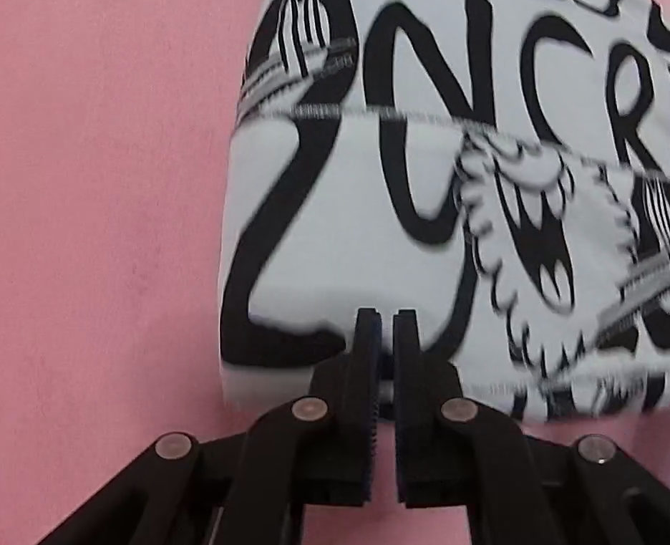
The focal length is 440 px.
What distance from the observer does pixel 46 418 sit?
24.3cm

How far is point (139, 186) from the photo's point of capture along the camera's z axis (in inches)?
10.27

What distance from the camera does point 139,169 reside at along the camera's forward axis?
26.2 centimetres

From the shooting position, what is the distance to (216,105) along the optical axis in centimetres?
26.8

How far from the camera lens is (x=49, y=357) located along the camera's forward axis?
9.73 inches

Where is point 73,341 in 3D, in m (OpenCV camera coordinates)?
(-0.173, 0.050, 0.250)

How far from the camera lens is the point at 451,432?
0.263ft

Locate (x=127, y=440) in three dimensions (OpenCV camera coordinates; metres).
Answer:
(-0.136, 0.110, 0.247)

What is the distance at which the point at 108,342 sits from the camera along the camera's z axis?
0.824 feet

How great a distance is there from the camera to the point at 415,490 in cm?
7.4

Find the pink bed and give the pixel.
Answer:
[49, 117]

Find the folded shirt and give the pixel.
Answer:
(479, 160)
